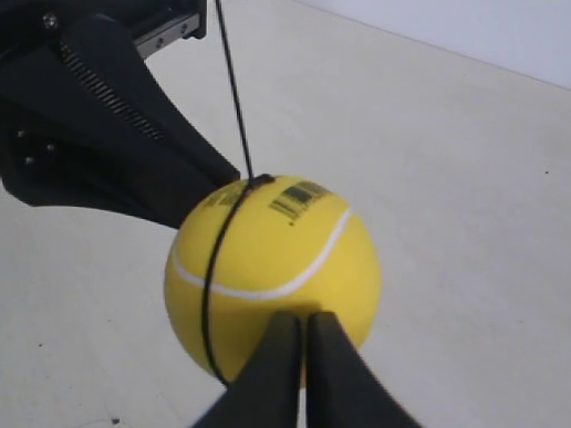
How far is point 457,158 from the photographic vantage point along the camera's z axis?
0.461 meters

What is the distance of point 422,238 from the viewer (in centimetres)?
37.8

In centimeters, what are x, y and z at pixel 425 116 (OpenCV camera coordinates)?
(13.8, -9.6, 53.2)

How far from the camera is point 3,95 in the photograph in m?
0.153

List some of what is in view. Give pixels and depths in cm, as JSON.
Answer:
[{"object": "ball", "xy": [272, 271], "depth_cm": 11.2}]

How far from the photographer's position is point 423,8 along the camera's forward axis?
674 millimetres

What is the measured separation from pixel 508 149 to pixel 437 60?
9.07 inches

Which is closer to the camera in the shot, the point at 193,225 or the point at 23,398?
the point at 193,225

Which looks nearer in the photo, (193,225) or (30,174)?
(193,225)

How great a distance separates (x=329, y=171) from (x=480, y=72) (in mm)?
263

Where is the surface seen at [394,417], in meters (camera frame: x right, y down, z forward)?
(0.015, 0.028, 0.076)

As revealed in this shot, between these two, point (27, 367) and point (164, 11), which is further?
point (27, 367)

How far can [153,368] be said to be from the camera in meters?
0.311

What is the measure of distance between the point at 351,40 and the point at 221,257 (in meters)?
0.689

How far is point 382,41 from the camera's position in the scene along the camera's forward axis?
2.398 ft

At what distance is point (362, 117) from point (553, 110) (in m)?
0.182

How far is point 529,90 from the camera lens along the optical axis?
0.556 meters

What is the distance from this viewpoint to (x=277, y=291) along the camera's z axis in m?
0.111
